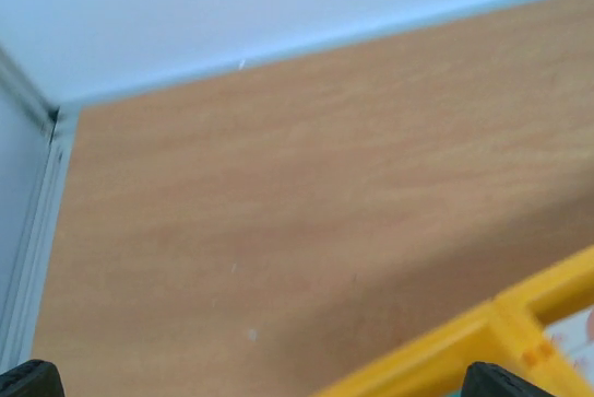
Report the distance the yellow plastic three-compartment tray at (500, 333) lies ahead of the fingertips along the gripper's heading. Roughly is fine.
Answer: 4 inches
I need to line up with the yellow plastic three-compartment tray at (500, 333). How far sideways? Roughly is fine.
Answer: 5 inches right
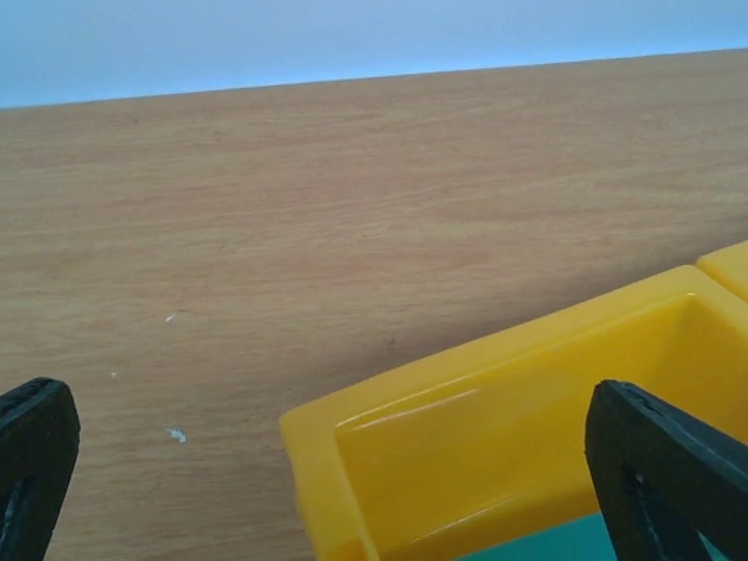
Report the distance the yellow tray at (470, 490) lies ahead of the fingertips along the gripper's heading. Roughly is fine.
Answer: 2 inches
